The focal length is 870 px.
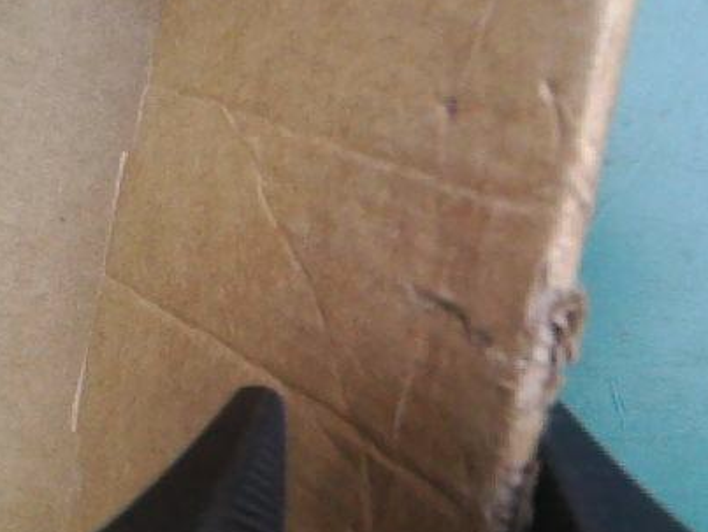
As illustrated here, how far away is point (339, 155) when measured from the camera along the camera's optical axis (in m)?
0.13

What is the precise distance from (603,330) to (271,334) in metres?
0.10

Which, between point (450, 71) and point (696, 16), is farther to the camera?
point (696, 16)

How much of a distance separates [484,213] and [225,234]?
6.1 centimetres

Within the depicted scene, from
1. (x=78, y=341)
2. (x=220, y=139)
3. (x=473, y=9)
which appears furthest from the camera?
(x=78, y=341)

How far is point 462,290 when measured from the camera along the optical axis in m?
0.11

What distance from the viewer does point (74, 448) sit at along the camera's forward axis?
218mm

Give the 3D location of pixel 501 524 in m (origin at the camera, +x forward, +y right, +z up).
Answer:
(0.103, 0.017, -0.030)

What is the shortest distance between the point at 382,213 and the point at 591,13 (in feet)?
0.13

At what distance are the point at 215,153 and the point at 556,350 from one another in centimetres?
8.1

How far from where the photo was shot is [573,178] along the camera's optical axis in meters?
0.10

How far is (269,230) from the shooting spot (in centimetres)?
14.0

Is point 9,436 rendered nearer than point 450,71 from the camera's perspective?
No

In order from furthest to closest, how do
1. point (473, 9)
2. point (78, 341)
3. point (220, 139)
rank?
point (78, 341) > point (220, 139) > point (473, 9)

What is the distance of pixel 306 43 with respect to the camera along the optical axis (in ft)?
0.44

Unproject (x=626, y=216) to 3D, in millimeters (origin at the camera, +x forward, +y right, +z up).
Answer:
(197, 63, 11)

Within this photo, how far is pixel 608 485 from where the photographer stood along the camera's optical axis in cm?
9.3

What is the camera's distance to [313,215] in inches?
5.14

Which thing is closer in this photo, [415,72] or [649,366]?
[415,72]

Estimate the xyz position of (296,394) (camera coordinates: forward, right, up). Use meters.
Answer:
(0.133, -0.009, -0.019)

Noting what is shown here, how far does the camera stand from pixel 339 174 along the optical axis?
0.413ft

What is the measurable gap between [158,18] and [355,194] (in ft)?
0.32
